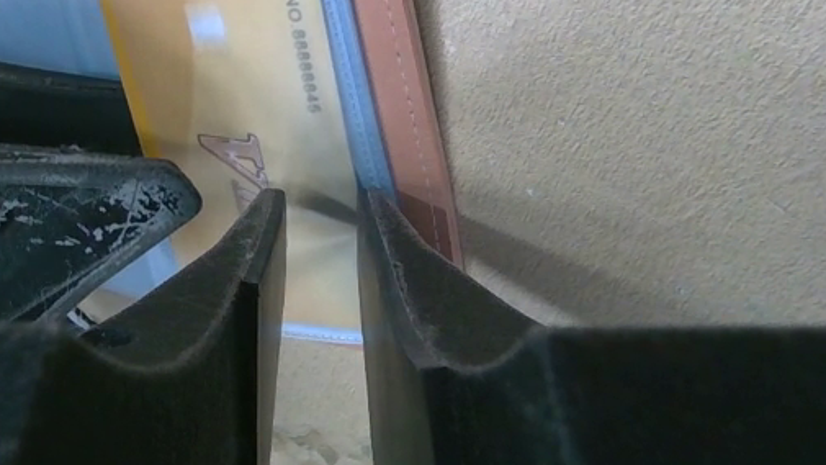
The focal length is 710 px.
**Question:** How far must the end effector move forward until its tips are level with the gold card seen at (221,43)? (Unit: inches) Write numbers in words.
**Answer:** one inch

